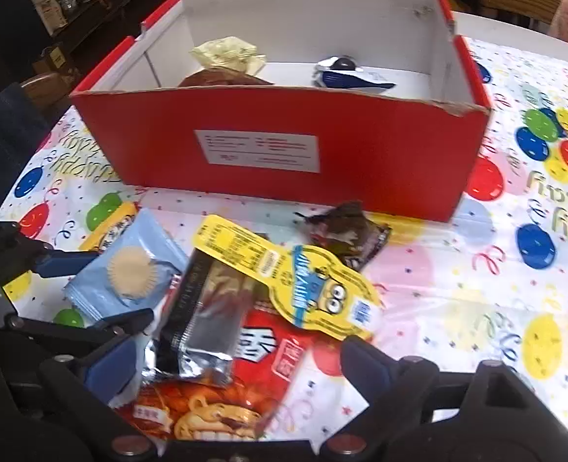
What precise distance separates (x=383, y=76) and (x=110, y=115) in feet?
0.921

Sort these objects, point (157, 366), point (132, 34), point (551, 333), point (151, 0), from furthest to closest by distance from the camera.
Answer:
point (151, 0) > point (132, 34) > point (551, 333) > point (157, 366)

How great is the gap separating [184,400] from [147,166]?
0.187 m

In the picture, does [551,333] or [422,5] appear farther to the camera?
[422,5]

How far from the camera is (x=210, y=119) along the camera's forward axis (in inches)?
8.59

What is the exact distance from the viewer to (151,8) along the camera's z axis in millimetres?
2530

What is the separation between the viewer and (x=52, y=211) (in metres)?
0.310

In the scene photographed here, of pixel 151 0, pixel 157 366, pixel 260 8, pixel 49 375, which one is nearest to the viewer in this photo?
pixel 49 375

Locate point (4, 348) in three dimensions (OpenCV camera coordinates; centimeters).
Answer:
(-12.0, 5.0, 11.8)

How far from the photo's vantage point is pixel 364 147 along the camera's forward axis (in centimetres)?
21.1

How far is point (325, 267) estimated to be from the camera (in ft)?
0.729

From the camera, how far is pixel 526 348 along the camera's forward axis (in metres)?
0.195

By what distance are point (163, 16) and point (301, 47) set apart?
15.4 centimetres

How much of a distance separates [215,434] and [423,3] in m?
0.396

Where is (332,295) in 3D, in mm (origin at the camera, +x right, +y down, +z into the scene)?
(29, 38, 214)

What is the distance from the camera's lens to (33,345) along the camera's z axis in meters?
0.130

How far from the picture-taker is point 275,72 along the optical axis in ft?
1.264

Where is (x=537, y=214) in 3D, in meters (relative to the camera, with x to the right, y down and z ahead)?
(0.212, -0.018, 0.249)

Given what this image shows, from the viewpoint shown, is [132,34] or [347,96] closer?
[347,96]

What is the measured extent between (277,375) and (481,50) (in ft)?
1.527

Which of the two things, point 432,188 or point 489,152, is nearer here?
point 432,188

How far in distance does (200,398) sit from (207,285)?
2.56 inches

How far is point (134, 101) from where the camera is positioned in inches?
8.43
